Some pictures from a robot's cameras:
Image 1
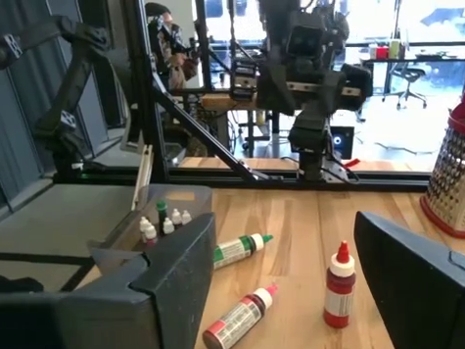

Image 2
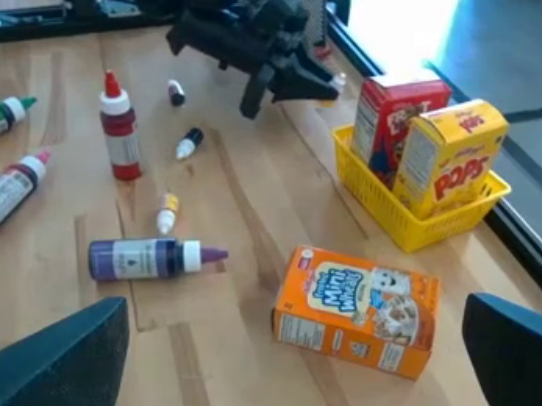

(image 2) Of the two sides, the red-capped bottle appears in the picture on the left.
